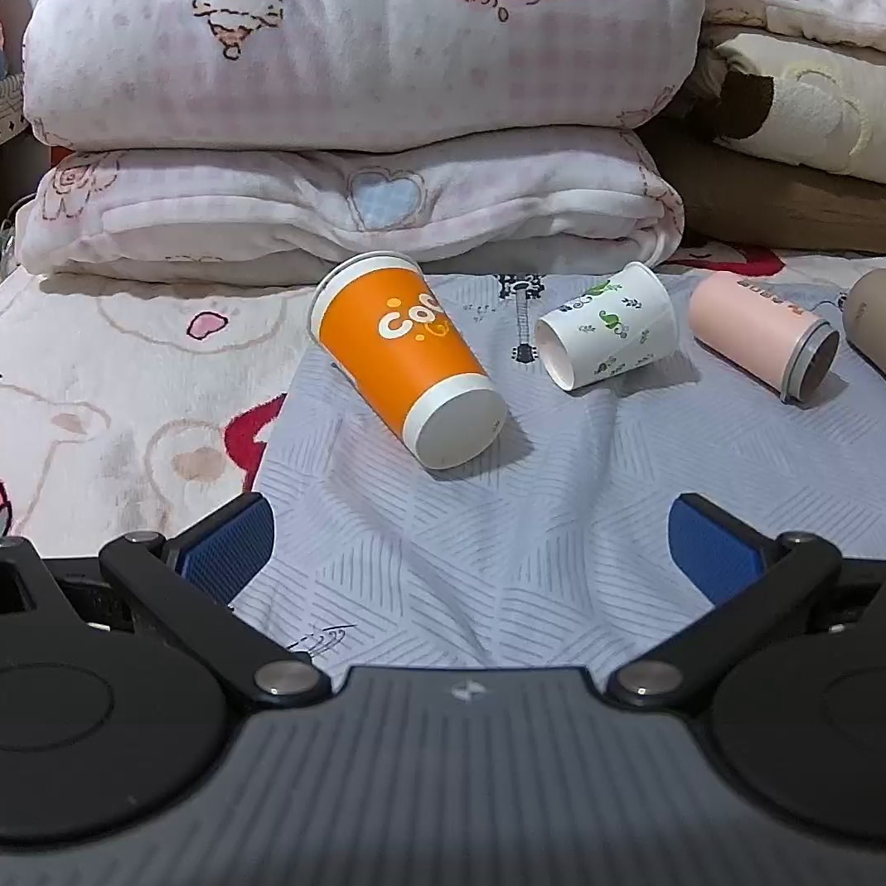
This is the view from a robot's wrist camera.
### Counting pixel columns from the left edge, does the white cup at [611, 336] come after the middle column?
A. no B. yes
B.

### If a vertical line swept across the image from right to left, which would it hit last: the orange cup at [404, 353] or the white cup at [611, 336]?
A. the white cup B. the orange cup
B.

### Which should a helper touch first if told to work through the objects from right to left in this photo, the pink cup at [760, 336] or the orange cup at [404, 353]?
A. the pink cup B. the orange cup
A.

